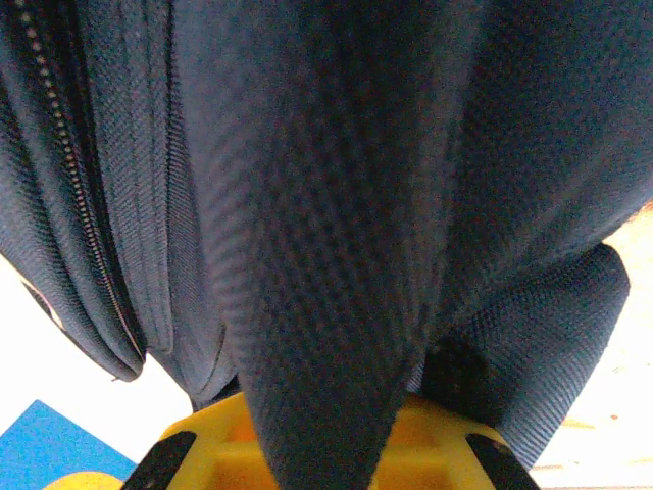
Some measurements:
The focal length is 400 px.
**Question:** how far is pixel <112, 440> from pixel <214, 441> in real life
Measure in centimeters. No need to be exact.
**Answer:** Approximately 76cm.

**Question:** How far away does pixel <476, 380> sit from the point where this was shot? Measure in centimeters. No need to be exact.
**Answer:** Approximately 7cm.

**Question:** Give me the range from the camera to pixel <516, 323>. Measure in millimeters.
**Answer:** Approximately 66mm.

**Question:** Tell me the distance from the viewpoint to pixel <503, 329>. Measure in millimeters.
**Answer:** Approximately 67mm.

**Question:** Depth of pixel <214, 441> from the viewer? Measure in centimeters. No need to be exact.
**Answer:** Approximately 6cm.

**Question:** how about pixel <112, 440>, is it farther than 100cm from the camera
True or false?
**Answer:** False.

